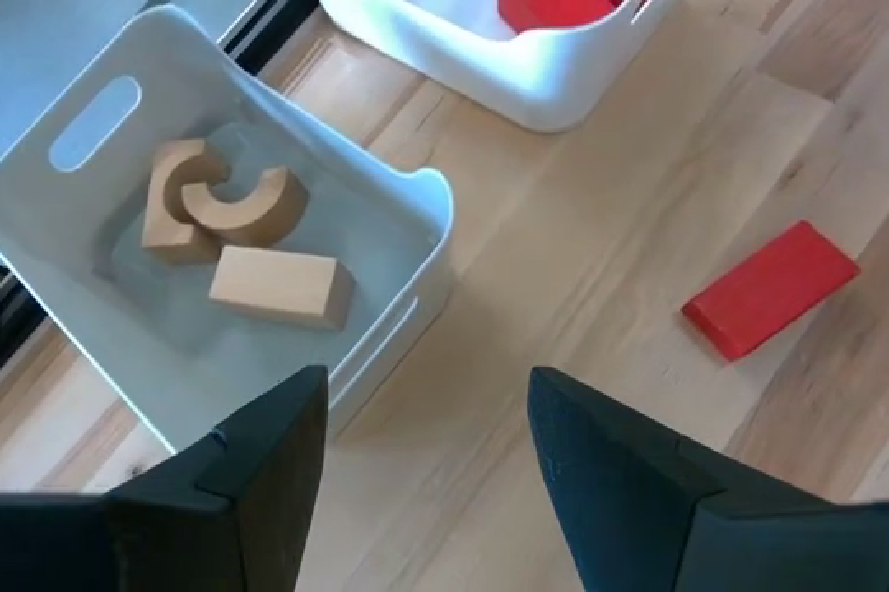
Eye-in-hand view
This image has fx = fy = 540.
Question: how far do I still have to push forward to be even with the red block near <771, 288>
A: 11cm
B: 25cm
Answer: A: 11cm

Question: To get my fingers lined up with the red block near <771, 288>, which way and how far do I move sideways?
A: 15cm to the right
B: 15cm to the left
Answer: A: 15cm to the right

